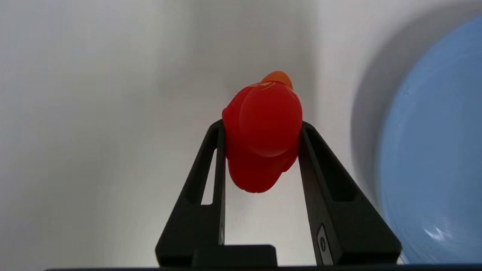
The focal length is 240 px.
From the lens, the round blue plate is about 0.170 m away.
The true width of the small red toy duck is 0.033 m.
